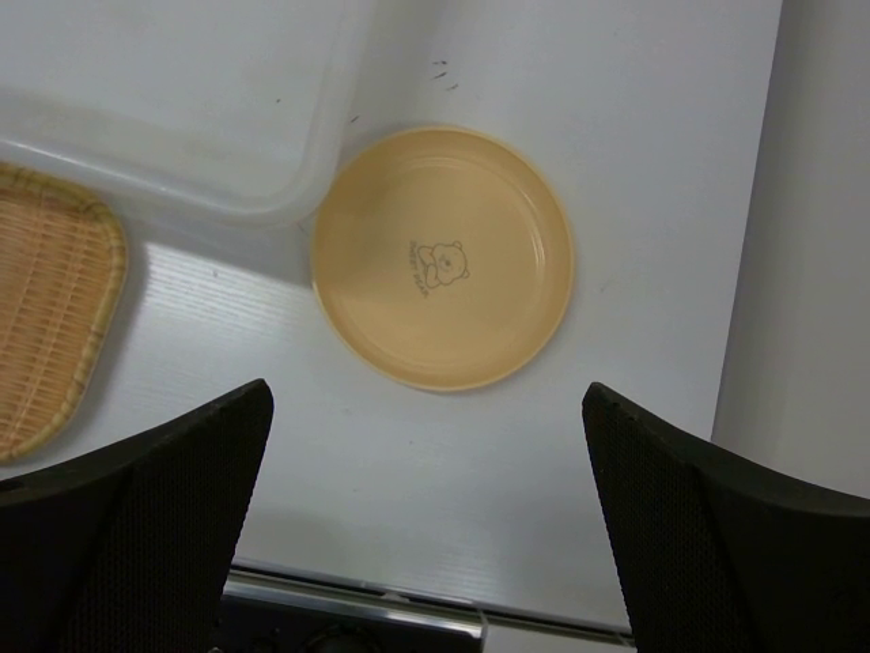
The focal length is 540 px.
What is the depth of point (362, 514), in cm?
39.8
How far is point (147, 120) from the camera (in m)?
0.392
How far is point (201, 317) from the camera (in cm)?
39.0
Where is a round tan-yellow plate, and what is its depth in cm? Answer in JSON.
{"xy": [442, 257], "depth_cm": 41.9}
